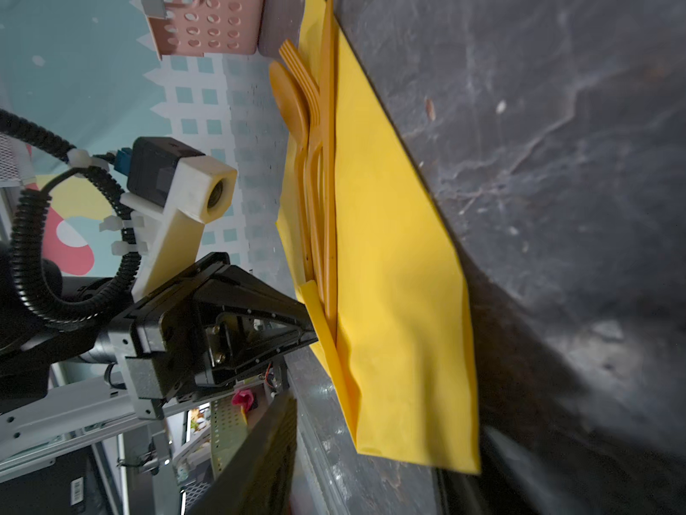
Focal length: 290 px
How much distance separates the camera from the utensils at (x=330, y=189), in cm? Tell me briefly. The utensils at (x=330, y=189) sits 15.2 cm from the camera.
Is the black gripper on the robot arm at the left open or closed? It looks closed on the edge of the yellow cloth.
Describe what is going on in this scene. A black robot arm reaches in from the left to the edge of a yellow cloth lying on a dark, marbled surface. An orange-tan spoon, fork and knife lie side by side on the cloth. A patterned blue and white surface and some metal framing are visible in the background.
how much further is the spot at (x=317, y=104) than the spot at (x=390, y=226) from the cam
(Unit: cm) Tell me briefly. Relative to the spot at (x=390, y=226), the spot at (x=317, y=104) is further back by 4.2 cm.
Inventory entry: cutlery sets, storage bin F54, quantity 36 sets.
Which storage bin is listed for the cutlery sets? The cutlery sets are listed in storage bin F54.
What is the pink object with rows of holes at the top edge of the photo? A plastic basket
